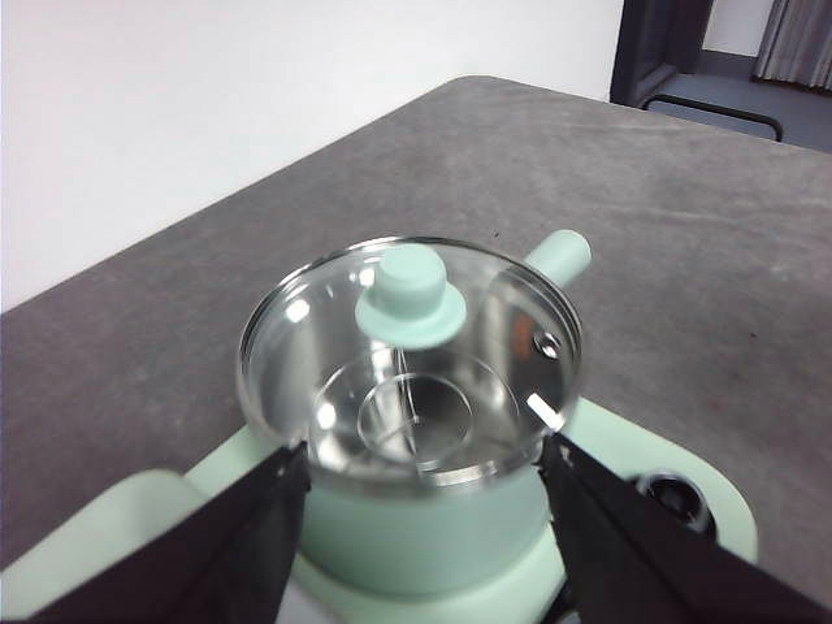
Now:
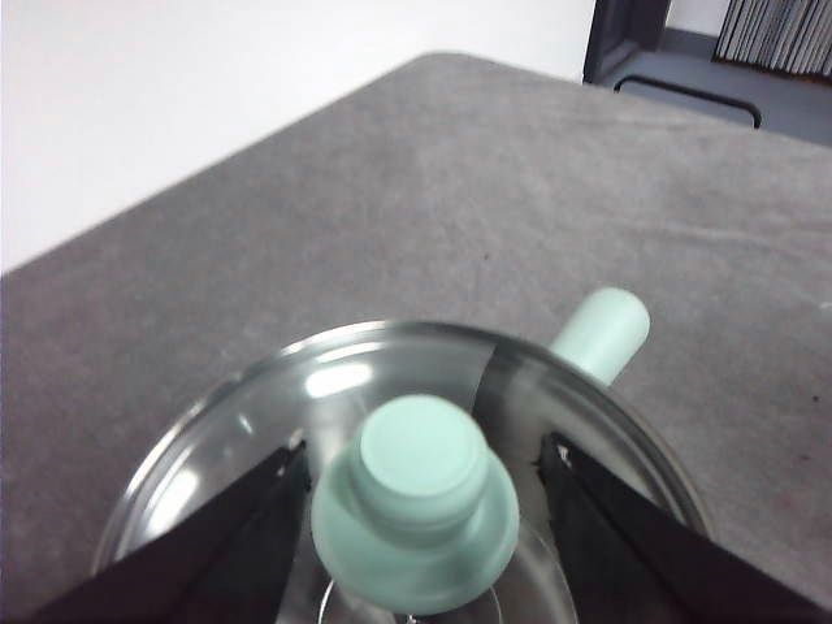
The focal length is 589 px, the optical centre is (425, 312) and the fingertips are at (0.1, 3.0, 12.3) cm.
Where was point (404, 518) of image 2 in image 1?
[401, 294]
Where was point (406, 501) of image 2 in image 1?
[401, 282]
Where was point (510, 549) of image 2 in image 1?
[460, 326]
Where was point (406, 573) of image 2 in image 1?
[402, 329]
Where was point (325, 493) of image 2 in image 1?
[362, 300]
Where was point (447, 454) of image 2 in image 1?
[425, 267]
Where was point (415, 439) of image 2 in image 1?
[409, 260]
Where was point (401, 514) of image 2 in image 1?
[399, 292]
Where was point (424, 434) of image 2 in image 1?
[414, 259]
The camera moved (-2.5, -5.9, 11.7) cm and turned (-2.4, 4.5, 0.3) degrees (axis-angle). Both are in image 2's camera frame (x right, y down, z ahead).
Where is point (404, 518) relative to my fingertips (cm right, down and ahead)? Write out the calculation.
Same point in image 1: (401, 294)
Lens distortion: small
With the camera's turn undone = (401, 294) rotated by (2.4, -4.5, -0.3) degrees = (354, 269)
Shift in y = 269 − 518 = -249 px
Pixels from centre = 269 − 312 = -43 px
Depth = (focal length × move down − pixels from centre × move ahead) / shift = (589 × (-5.9) − (-43) × 11.7) / (-249) = (-3475.1 − (-503.1)) / (-249) = -2972 / (-249) = 11.9 cm
Right of the camera = (x − centre x) × depth / focal length = (404 − 425) × 11.9 / 589 = -0.4 cm
Down from the camera = (y − centre y) × depth / focal length = (518 − 312) × 11.9 / 589 = 4.2 cm
From the fingertips = (right, down, depth) − fingertips = (-0.4, 4.2, 11.9) − (0.1, 3.0, 12.3) = (-0.5, 1.2, -0.4) cm
Between the fingers? maybe
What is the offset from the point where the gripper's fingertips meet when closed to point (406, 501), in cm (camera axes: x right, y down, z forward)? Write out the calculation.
Same point in image 1: (401, 282)
Lens distortion: small
With the camera's turn undone = (401, 282) rotated by (2.4, -4.5, -0.3) degrees = (354, 257)
Shift in y = 257 − 501 = -244 px
Pixels from centre = 257 − 312 = -55 px
Depth = (focal length × move down − pixels from centre × move ahead) / shift = (589 × (-5.9) − (-55) × 11.7) / (-244) = (-3475.1 − (-643.5)) / (-244) = -2831.6 / (-244) = 11.6 cm
Right of the camera = (x − centre x) × depth / focal length = (406 − 425) × 11.6 / 589 = -0.4 cm
Down from the camera = (y − centre y) × depth / focal length = (501 − 312) × 11.6 / 589 = 3.7 cm
From the fingertips = (right, down, depth) − fingertips = (-0.4, 3.7, 11.6) − (0.1, 3.0, 12.3) = (-0.5, 0.7, -0.7) cm
Between the fingers? yes
